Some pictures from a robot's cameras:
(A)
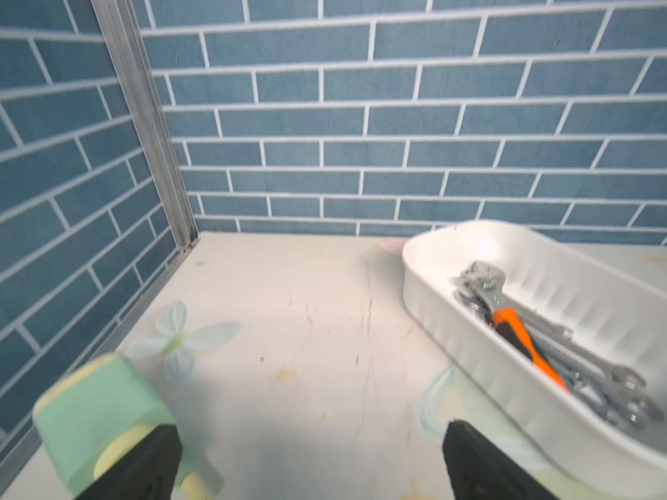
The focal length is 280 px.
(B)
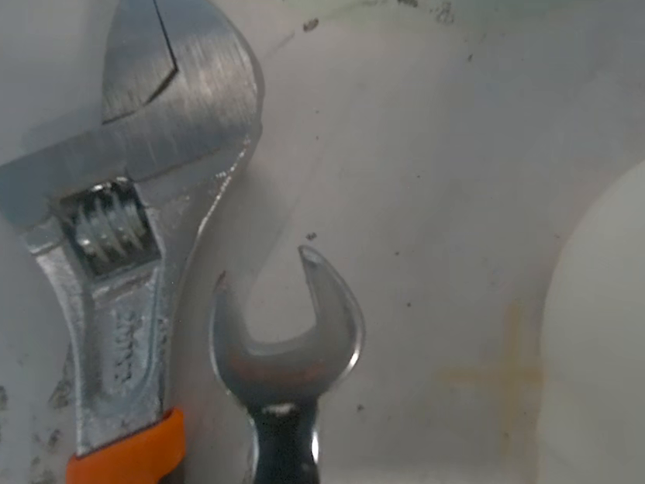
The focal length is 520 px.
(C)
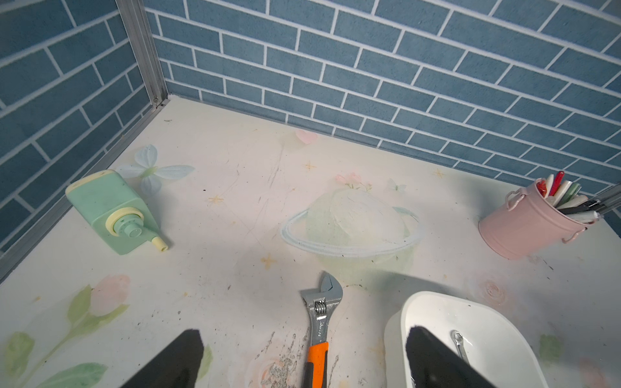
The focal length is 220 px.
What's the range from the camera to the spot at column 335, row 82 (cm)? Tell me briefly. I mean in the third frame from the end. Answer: Around 38.8 cm.
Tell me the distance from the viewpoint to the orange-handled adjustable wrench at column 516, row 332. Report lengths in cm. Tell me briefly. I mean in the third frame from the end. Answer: Roughly 28.4 cm.
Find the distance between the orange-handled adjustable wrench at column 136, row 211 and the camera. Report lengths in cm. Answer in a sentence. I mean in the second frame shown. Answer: It's about 9.8 cm away.
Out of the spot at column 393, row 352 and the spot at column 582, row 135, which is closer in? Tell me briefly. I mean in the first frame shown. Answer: the spot at column 393, row 352
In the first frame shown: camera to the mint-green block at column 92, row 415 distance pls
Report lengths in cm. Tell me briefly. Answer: About 14.4 cm.
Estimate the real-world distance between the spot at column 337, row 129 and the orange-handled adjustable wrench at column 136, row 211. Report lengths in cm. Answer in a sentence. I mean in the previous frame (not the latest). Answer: It comes to 4.4 cm.
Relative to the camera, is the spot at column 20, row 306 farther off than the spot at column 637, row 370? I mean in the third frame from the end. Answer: no
